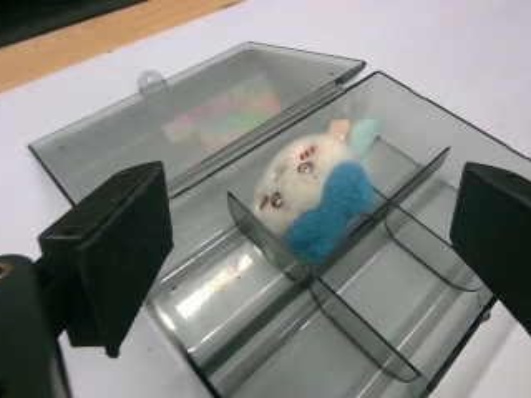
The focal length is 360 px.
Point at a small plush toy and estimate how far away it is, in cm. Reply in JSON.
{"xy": [312, 189], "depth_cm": 16.9}
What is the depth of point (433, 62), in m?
0.313
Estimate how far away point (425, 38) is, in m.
0.336
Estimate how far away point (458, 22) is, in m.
0.360
